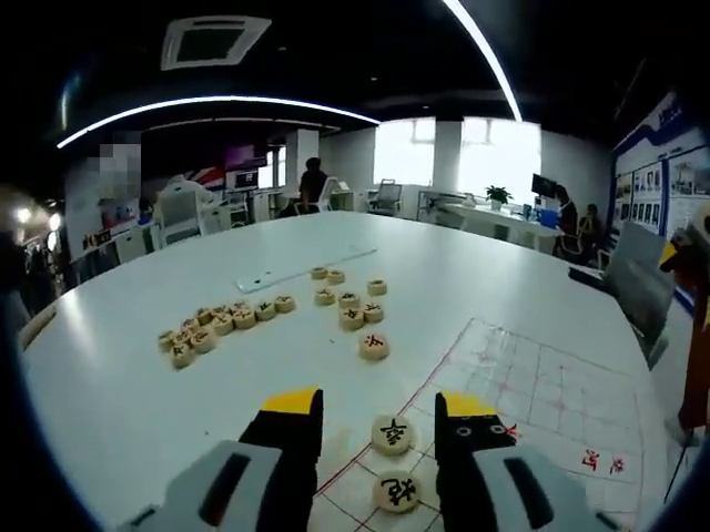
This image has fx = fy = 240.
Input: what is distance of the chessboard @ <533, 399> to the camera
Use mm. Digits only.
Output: 149
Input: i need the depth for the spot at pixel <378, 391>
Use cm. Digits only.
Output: 17.0
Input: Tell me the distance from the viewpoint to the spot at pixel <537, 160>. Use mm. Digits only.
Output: 3103
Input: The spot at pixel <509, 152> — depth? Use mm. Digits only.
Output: 3408
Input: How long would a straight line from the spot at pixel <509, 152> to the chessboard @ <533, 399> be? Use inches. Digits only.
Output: 194.6
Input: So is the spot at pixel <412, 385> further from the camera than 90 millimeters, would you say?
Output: yes
